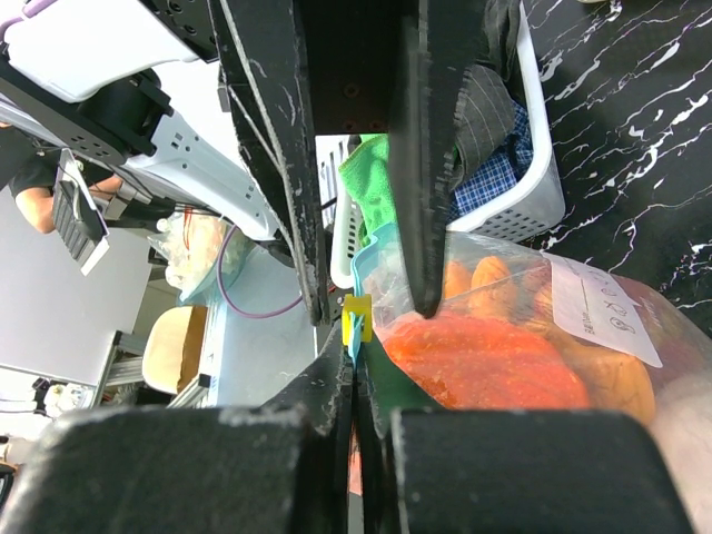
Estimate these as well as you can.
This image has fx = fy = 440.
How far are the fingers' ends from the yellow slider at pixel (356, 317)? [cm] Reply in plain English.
The Euclidean distance from the gripper fingertips to the yellow slider at pixel (356, 317) is 2.9 cm.

